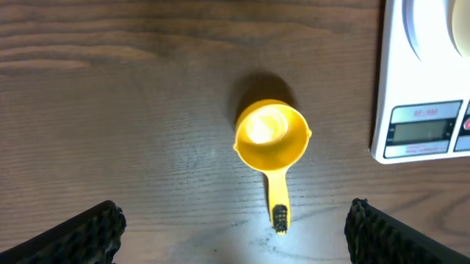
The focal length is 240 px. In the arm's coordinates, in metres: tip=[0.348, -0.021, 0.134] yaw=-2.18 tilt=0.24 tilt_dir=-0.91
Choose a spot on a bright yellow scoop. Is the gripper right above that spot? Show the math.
Bright yellow scoop: pixel (273, 134)
Where the gripper would land: (225, 132)
Offset right in the picture ≈ 0.048 m
Offset up in the picture ≈ -0.002 m
Picture right, in the arm's axes = (cos(yaw), sin(yaw)) = (cos(-2.18), sin(-2.18)) = (-0.572, -0.820)
Picture up, in the arm's axes = (-sin(yaw), cos(yaw)) = (0.820, -0.572)
Move = offset right * picture right + offset up * picture up = 0.048 * (-0.572, -0.820) + (-0.002) * (0.820, -0.572) = (-0.029, -0.038) m
New position = tip + move = (0.348, -0.021) + (-0.029, -0.038) = (0.319, -0.059) m
Length of the move = sqrt((-0.029)^2 + (-0.038)^2) = 0.048 m
Lined up (within 0.02 m)? 0.048 >= 0.02, so no
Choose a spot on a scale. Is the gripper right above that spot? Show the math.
Scale: pixel (421, 133)
Where the gripper would land: (225, 132)
Offset right in the picture ≈ 0.192 m
Offset up in the picture ≈ 0.002 m
Picture right, in the arm's axes = (cos(yaw), sin(yaw)) = (cos(-2.18), sin(-2.18)) = (-0.572, -0.820)
Picture up, in the arm's axes = (-sin(yaw), cos(yaw)) = (0.820, -0.572)
Move = offset right * picture right + offset up * picture up = 0.192 * (-0.572, -0.820) + 0.002 * (0.820, -0.572) = (-0.108, -0.159) m
New position = tip + move = (0.348, -0.021) + (-0.108, -0.159) = (0.240, -0.180) m
Length of the move = sqrt((-0.108)^2 + (-0.159)^2) = 0.192 m
Lined up (within 0.02 m)? 0.192 >= 0.02, so no
